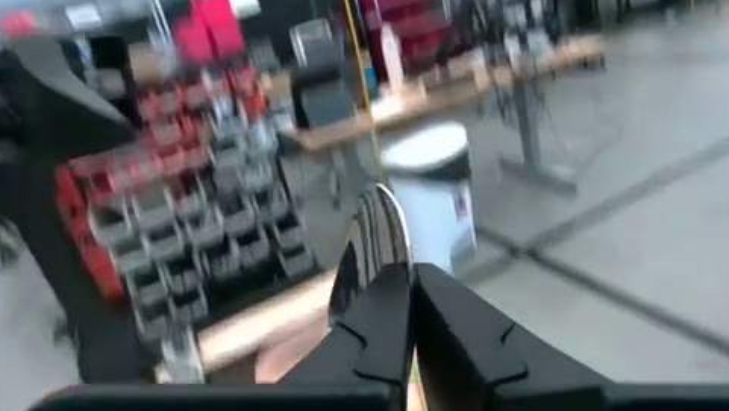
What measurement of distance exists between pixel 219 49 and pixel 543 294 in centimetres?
173.2

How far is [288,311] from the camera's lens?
0.837 metres

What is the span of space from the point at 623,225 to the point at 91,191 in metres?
2.453

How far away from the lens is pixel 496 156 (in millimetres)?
3645

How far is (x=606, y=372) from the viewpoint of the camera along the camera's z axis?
1613mm

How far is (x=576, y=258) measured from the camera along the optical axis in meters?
2.247

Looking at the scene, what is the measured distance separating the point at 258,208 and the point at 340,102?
2.068 ft

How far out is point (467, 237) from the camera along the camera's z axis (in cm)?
244.0

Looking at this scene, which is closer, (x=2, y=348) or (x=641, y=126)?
(x=2, y=348)

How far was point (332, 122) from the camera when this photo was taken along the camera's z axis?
2309mm

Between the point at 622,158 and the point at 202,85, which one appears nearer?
the point at 202,85

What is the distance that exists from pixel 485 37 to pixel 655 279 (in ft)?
6.019

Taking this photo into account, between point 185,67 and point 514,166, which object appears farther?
point 514,166

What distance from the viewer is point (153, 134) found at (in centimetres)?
205.6

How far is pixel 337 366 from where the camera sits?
6.1 cm

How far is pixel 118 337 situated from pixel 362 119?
1870mm

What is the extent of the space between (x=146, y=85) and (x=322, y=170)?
76.95 inches

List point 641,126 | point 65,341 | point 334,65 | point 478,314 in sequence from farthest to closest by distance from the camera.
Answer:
point 641,126
point 65,341
point 334,65
point 478,314

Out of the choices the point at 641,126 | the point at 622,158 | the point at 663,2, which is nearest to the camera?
the point at 622,158

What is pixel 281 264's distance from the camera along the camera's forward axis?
2382mm

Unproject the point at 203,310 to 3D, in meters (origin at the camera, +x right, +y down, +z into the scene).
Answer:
(-0.754, 0.491, 2.288)

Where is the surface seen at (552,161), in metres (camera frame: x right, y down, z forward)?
(1.264, -0.296, 3.289)

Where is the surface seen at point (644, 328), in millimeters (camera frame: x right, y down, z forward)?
(1010, 442, 1761)
